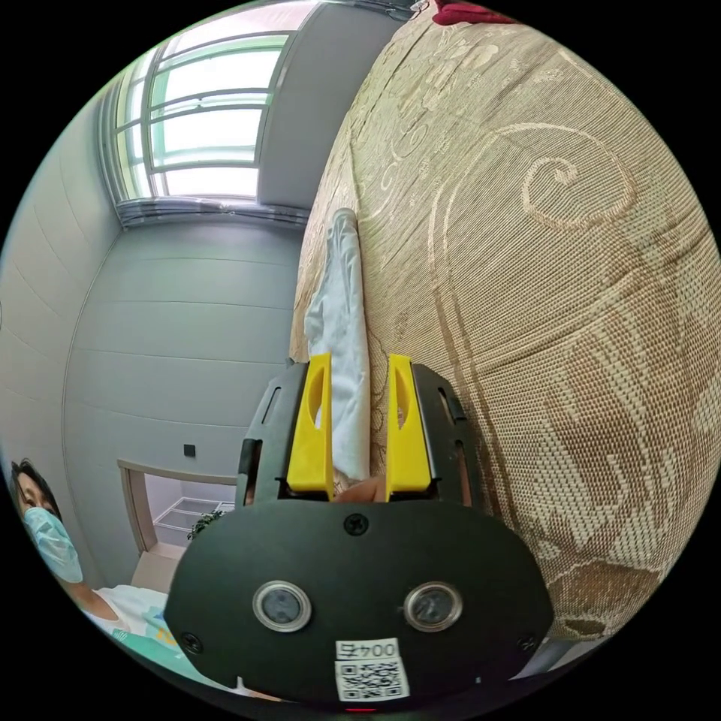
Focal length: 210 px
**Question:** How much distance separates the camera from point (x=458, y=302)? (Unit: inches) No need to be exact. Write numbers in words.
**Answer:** seven inches

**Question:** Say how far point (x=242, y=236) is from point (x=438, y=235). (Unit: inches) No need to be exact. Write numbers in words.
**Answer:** one hundred thirty inches

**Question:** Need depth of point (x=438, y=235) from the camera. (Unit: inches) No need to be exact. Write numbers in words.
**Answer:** eight inches

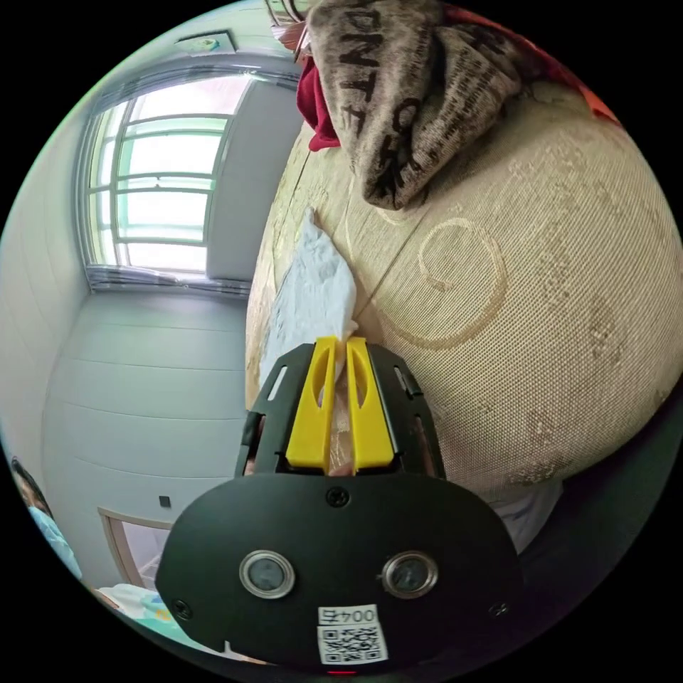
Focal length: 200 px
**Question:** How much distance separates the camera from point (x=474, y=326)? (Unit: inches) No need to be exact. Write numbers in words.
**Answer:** five inches

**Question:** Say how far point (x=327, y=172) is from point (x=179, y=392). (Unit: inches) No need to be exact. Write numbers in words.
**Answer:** one hundred eleven inches

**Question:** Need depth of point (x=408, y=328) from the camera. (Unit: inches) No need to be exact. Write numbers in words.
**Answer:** eight inches

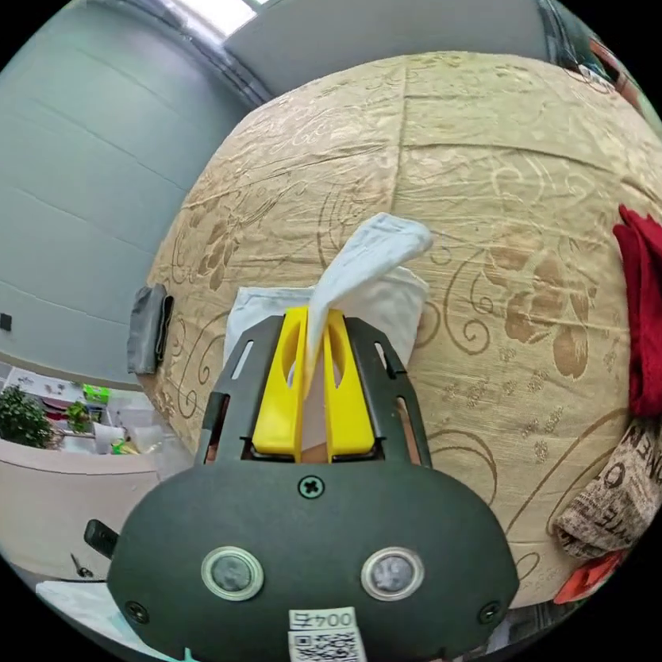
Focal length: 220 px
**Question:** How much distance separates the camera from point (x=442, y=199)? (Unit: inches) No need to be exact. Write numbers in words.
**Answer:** fifteen inches

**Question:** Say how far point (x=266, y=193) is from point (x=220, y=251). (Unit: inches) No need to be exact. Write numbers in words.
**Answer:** ten inches

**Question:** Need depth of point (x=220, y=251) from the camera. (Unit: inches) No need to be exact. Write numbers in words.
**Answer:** twenty-seven inches

